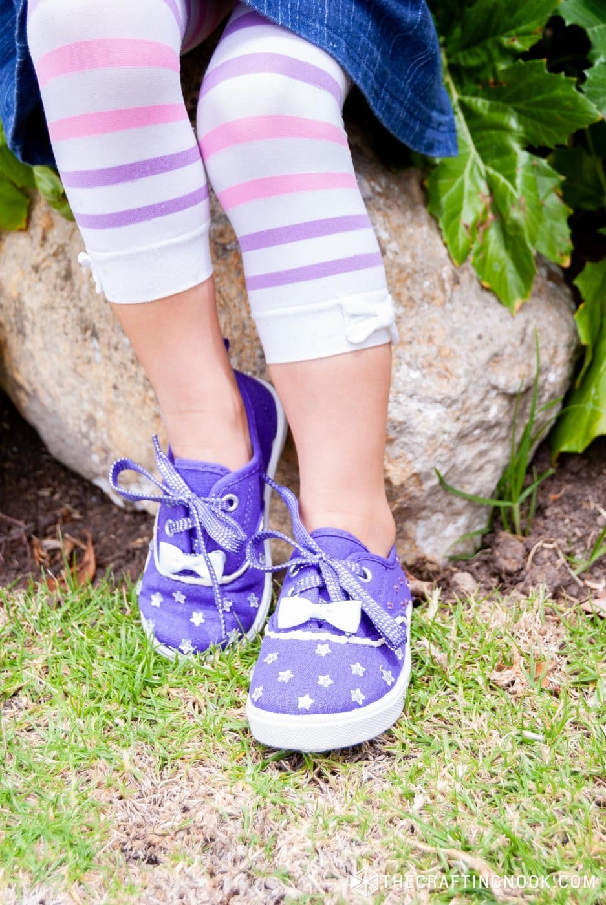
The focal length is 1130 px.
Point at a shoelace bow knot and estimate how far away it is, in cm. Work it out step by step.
Pixel: (194, 505)
Edges: (126, 458), (231, 552)
Apparent size = √((231 − 126)² + (552 − 458)²) = 141 px
Actual size ≈ 7.4 cm
Distance from the camera = focal length × actual size / apparent size = 1130 × 7.4 / 141 = 59.3 cm
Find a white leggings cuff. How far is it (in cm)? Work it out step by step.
Pixel: (327, 327)
Edges: (260, 337), (392, 316)
Apparent size = √((392 − 260)² + (337 − 316)²) = 134 px
Actual size ≈ 6.6 cm
Distance from the camera = focal length × actual size / apparent size = 1130 × 6.6 / 134 = 55.7 cm
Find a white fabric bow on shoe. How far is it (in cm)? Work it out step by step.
Pixel: (320, 611)
Edges: (278, 611), (361, 615)
Apparent size = √((361 − 278)² + (615 − 611)²) = 83 px
Actual size ≈ 4.0 cm
Distance from the camera = focal length × actual size / apparent size = 1130 × 4.0 / 83 = 54.5 cm
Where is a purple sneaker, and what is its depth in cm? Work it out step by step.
Pixel: (207, 538)
Edges: (178, 654), (248, 377)
Apparent size = √((248 − 178)² + (654 − 377)²) = 286 px
Actual size ≈ 15.1 cm
Distance from the camera = focal length × actual size / apparent size = 1130 × 15.1 / 286 = 59.7 cm
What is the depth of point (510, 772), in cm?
52.3
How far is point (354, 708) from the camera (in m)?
0.53
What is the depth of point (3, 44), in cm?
58.9
